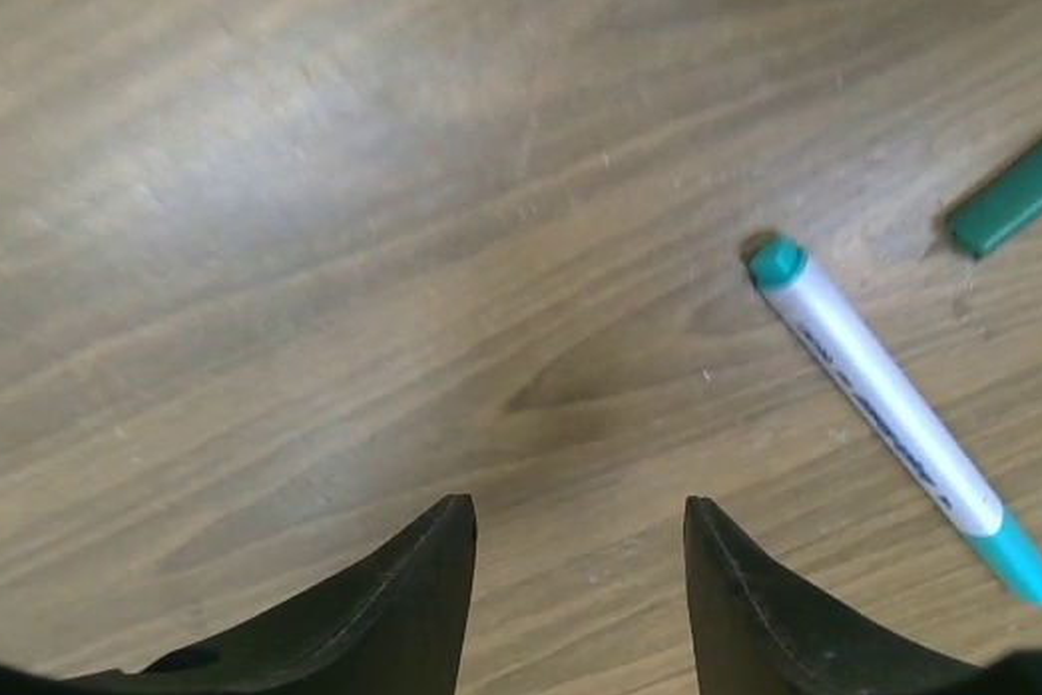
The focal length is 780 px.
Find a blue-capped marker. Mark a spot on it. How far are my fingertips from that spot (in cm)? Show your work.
Where the fingertips would meet: pixel (577, 518), depth ≈ 14.9 cm
Blue-capped marker: pixel (789, 275), depth ≈ 16.7 cm
Forward = object depth - fingertip depth = 16.7 - 14.9 = 1.8 cm
Right of the fingertips ≈ 4.5 cm
Down from the fingertips ≈ -5.0 cm
Distance = sqrt(forward^2 + right^2 + down^2) = sqrt(1.8^2 + 4.5^2 + (-5.0)^2) = 7.0 cm
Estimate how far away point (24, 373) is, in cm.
17.4
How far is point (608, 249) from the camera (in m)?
0.172
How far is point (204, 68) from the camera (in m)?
0.153
